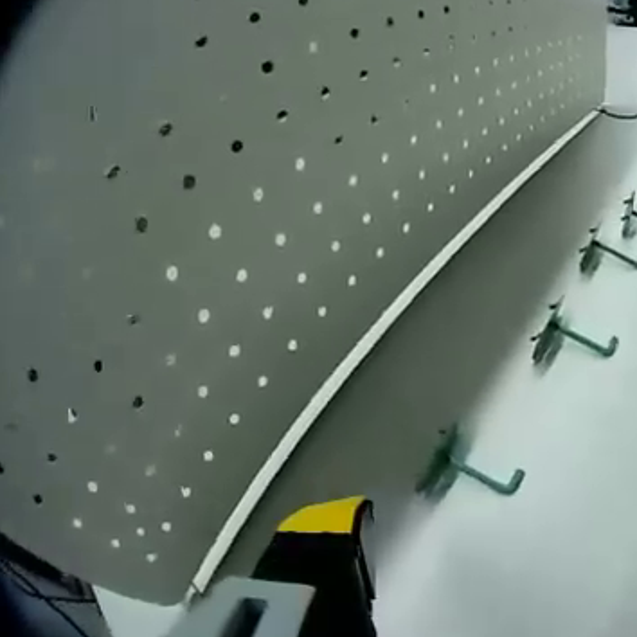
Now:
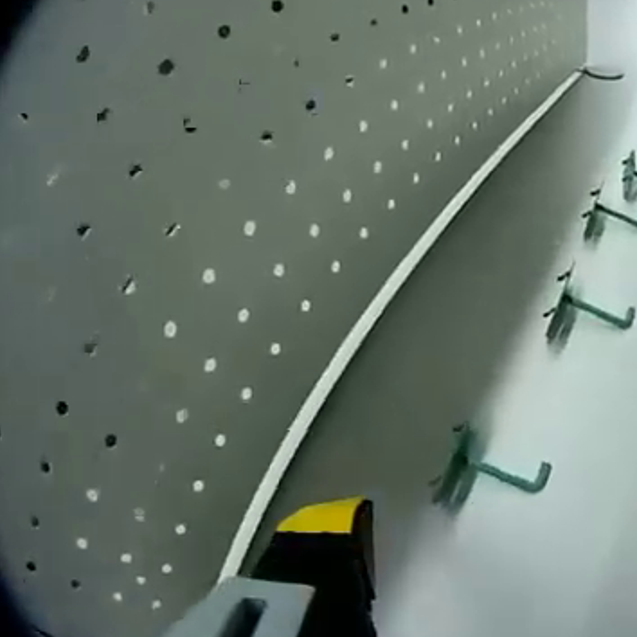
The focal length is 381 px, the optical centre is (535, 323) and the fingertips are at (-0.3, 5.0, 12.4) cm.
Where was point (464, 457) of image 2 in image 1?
[446, 457]
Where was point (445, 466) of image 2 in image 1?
[427, 462]
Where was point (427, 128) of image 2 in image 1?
[443, 161]
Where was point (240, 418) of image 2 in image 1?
[254, 402]
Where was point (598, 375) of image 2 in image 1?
[580, 395]
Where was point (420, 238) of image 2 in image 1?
[429, 262]
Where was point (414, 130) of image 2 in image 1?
[431, 162]
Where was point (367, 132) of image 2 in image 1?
[388, 162]
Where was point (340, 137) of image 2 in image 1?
[364, 165]
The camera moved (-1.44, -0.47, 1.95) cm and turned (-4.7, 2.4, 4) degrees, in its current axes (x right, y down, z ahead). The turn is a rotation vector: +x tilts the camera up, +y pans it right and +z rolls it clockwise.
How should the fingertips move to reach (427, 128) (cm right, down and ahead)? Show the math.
Same point in image 1: (443, 161)
Lens distortion: too large to triangulate
Depth by eye ≈ 20.5 cm
Right of the camera ≈ -6.6 cm
Down from the camera ≈ -12.0 cm
Offset = (right, down, depth) - fingertips = (-6.6, -12.0, 20.5) - (-0.3, 5.0, 12.4) = (-6.3, -17.0, 8.1) cm
If I closed now, would that point be between the fingertips? no
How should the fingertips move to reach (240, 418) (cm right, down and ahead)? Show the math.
Same point in image 1: (254, 402)
Lens distortion: significant, but it mostly cancels in the depth
Without the rotation = (254, 402) rotated by (4.7, -2.4, -4) degrees = (239, 392)
Disparity in y = 392 - 418 = -26 px
Pixels from centre = 392 - 323 = 69 px
Depth = (focal length · move down - pixels from centre · move ahead) / disparity = (381 · (-0.47) - 69 · 1.95) / (-26) = (-179.07 - 134.55) / (-26) = -313.62 / (-26) = 12.1 cm
Right of the camera ≈ -12.4 cm
Down from the camera ≈ 4.0 cm
Offset = (right, down, depth) - fingertips = (-12.4, 4.0, 12.1) - (-0.3, 5.0, 12.4) = (-12.1, -1.0, -0.3) cm
If I closed now, would that point be between the fingertips? no
